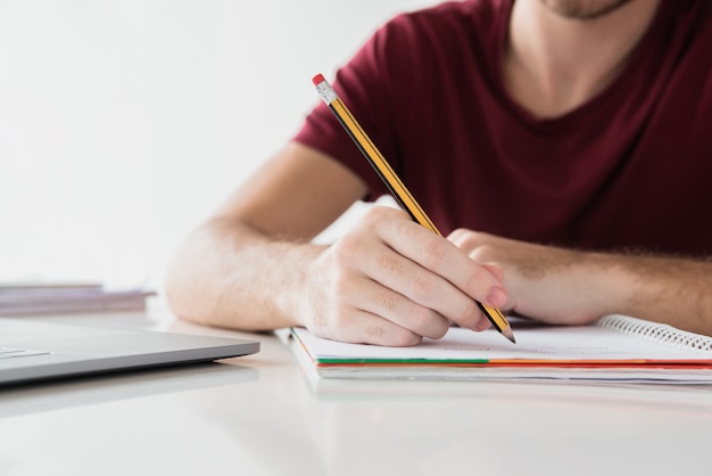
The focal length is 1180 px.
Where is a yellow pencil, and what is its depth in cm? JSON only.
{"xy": [394, 181], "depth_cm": 62.6}
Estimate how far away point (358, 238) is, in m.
0.663
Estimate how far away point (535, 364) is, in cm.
59.3
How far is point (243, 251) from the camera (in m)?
0.834
